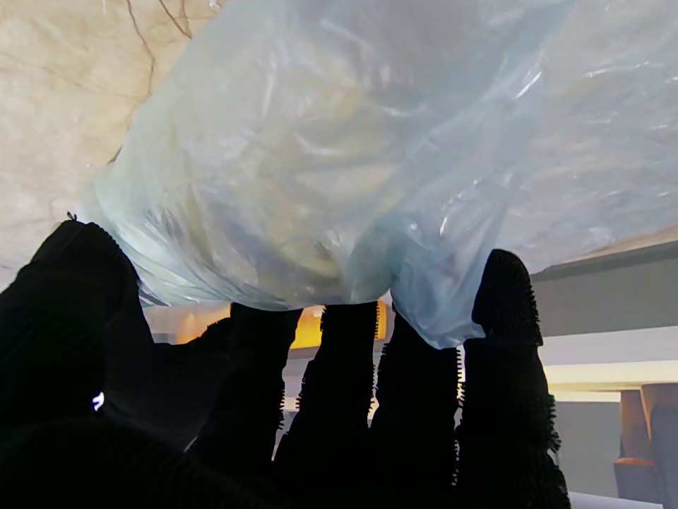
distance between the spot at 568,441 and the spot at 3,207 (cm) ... 53
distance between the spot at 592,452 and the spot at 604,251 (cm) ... 20
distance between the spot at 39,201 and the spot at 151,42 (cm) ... 17
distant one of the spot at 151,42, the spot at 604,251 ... spot at 604,251
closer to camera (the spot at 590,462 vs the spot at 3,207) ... spot at 3,207
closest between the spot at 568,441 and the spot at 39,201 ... spot at 39,201
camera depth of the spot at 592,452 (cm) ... 38
